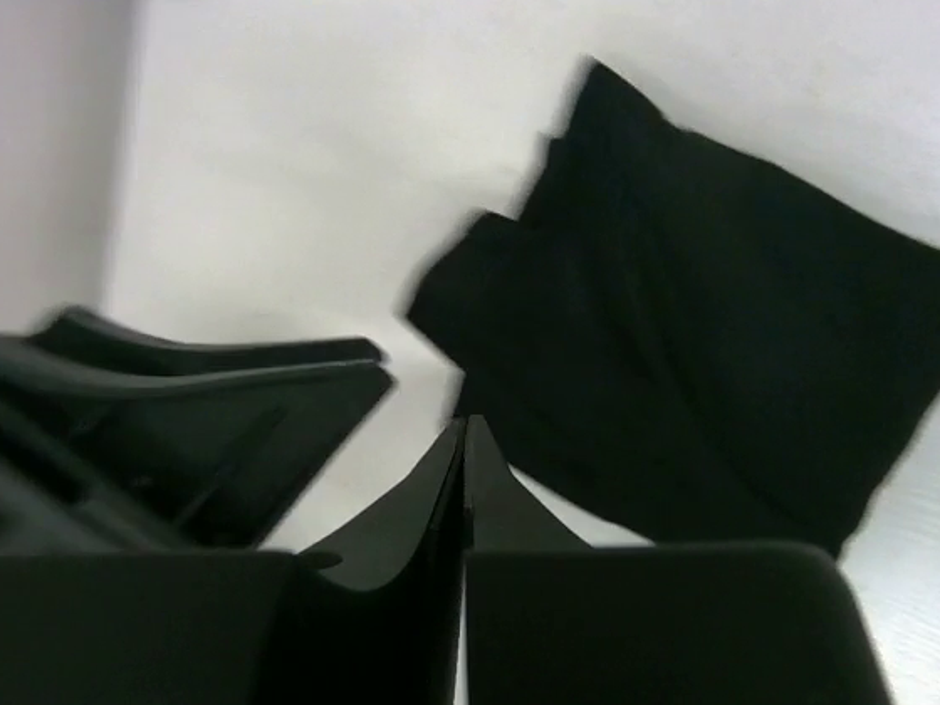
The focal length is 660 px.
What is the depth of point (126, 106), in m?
0.56
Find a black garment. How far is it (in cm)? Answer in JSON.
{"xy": [700, 348], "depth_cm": 29.0}
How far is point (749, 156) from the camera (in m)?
0.28
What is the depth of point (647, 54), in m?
0.31
